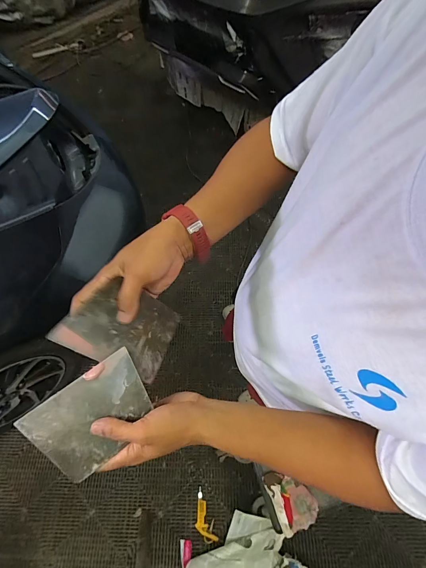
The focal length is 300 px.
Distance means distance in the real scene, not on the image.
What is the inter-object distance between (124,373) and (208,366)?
114.5 cm

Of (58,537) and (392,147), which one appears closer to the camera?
(392,147)

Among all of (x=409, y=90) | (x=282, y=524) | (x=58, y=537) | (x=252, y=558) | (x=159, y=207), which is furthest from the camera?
(x=159, y=207)

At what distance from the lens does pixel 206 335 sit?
5.088 feet

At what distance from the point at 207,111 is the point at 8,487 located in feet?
8.288

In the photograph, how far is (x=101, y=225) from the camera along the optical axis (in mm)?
1038

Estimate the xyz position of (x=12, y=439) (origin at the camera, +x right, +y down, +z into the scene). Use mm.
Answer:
(-880, 686, 1308)

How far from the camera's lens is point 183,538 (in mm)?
1175

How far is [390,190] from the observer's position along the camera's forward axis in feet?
0.719

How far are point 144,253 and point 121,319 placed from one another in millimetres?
84

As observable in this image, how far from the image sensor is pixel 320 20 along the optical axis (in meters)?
1.297

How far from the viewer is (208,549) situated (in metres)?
1.138

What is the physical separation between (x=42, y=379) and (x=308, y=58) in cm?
197.8

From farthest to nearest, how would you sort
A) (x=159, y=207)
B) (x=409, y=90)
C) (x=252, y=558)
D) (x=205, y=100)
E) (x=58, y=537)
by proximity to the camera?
(x=205, y=100) > (x=159, y=207) > (x=58, y=537) > (x=252, y=558) > (x=409, y=90)

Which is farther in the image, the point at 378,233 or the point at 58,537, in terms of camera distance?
the point at 58,537

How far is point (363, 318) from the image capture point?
247mm

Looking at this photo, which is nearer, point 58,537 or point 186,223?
point 186,223

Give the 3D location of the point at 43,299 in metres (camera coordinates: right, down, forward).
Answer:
(-0.602, 0.056, 1.053)

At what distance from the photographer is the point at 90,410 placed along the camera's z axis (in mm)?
358

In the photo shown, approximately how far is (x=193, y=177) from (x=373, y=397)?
193.2cm

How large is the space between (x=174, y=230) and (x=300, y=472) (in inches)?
12.55

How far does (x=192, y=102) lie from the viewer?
2266 mm

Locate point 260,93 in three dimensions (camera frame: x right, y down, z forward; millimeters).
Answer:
(269, -1076, 1683)
